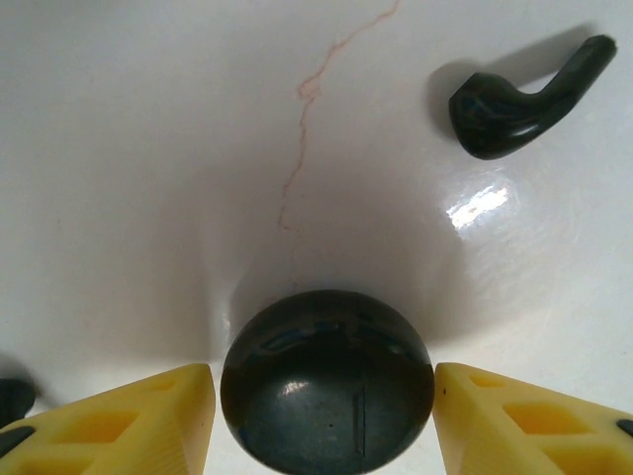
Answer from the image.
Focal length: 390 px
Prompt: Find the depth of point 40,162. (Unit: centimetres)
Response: 8.0 cm

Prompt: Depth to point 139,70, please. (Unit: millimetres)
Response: 74 mm

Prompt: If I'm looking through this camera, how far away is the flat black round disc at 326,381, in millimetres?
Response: 81 mm

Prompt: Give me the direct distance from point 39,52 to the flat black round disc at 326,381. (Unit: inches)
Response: 3.3 in

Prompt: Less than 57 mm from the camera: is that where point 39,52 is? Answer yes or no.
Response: No

